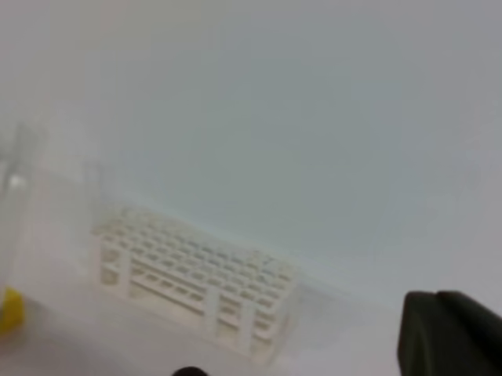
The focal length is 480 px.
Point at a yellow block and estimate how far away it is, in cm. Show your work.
Position in the image: (12, 309)
Edges: (12, 289), (12, 329)
Size in the image = 329 - 289 = 40 px
True size ≈ 4.2 cm
Distance from the camera = focal length × true size / size in the image = 480 × 4.2 / 40 = 50.4 cm
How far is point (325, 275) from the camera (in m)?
0.639
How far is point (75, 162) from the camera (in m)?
0.836
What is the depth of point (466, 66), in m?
0.503
